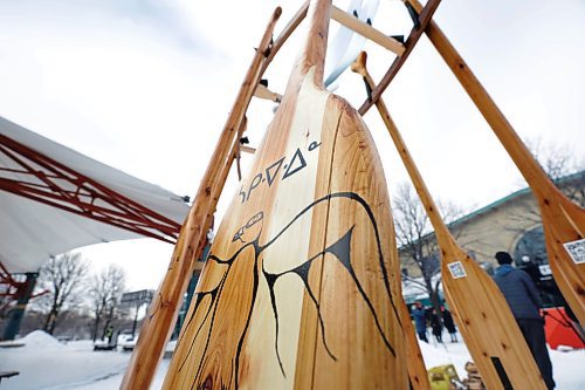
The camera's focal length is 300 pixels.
far object the wooden beam at (x=366, y=31) vs the person in dark jacket at (x=524, y=310):
person in dark jacket
the person in dark jacket at (x=524, y=310) end-to-end length (centimetres):
158
